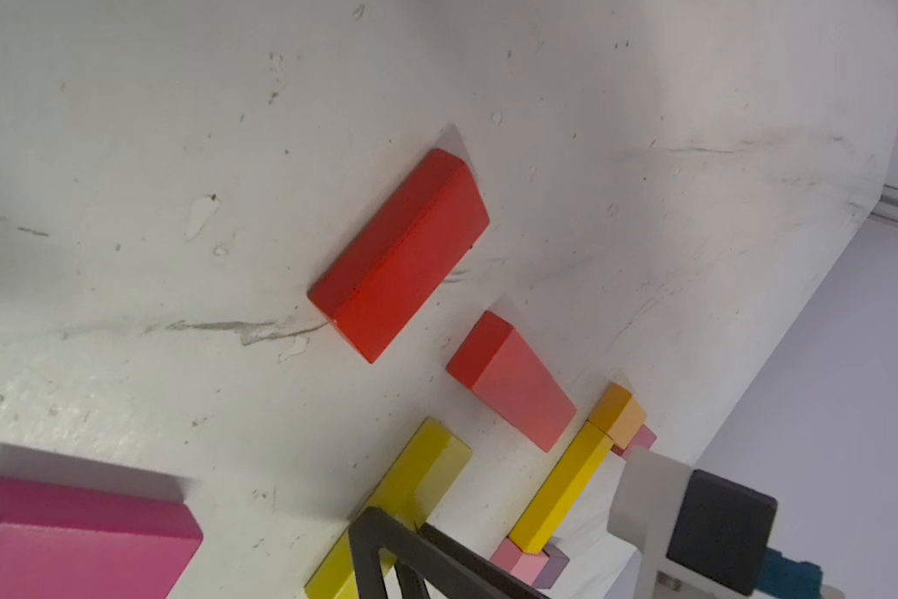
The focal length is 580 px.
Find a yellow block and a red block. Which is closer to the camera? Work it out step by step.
Yellow block: at (580, 460), depth ≈ 38.2 cm
Red block: at (396, 262), depth ≈ 17.4 cm
Depths: 17.4 < 38.2
Closer: red block
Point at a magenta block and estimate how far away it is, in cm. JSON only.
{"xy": [50, 547], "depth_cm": 14.0}
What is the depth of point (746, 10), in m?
0.27
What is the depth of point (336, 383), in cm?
20.5
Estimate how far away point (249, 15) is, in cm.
12.9
